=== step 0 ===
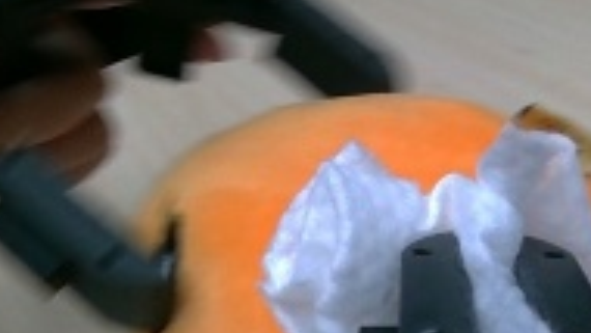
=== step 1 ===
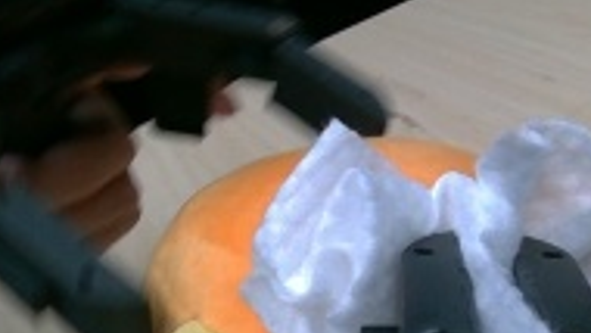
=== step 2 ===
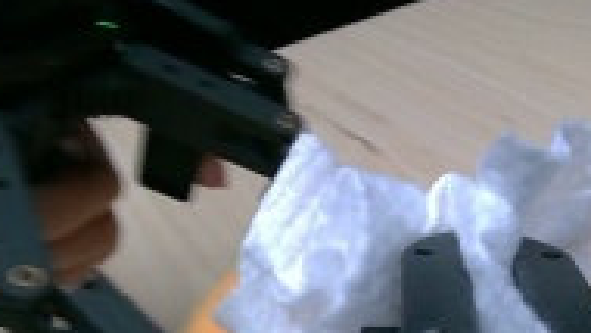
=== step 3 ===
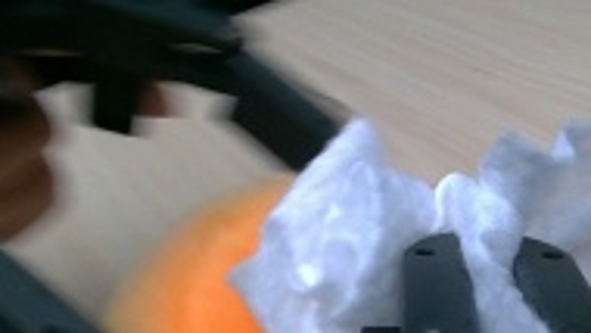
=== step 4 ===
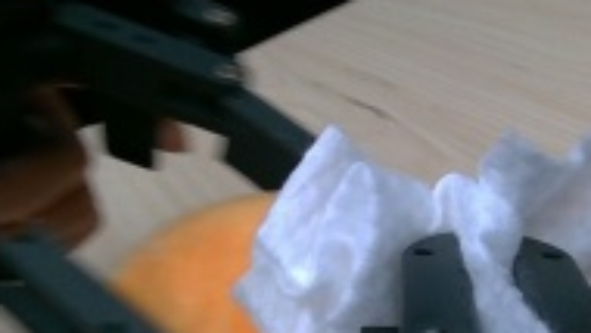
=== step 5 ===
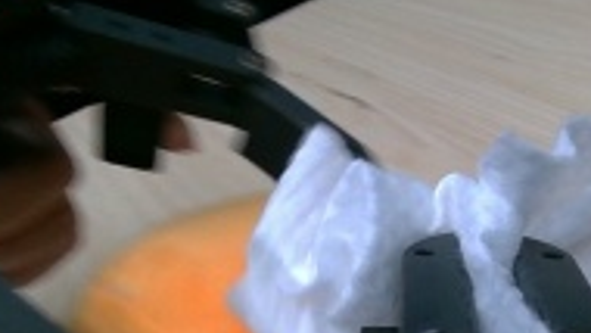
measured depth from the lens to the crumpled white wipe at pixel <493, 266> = 91 mm
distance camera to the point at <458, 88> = 377 mm
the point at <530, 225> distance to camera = 118 mm
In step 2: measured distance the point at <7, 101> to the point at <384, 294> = 122 mm
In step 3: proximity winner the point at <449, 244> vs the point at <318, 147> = the point at <449, 244>
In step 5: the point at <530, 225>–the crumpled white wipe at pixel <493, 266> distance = 31 mm
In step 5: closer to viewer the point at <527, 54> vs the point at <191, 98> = the point at <191, 98>
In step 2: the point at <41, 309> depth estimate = 145 mm
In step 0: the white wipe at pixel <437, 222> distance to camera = 93 mm
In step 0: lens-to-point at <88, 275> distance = 129 mm
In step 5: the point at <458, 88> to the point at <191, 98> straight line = 227 mm
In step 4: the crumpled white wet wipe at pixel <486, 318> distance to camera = 79 mm
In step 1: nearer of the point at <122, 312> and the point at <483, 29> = the point at <122, 312>
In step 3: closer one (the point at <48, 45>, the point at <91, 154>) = the point at <48, 45>
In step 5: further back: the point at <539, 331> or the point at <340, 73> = the point at <340, 73>
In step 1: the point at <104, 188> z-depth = 224 mm
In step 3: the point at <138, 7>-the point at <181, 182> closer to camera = the point at <138, 7>
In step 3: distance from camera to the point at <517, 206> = 120 mm
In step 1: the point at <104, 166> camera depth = 218 mm
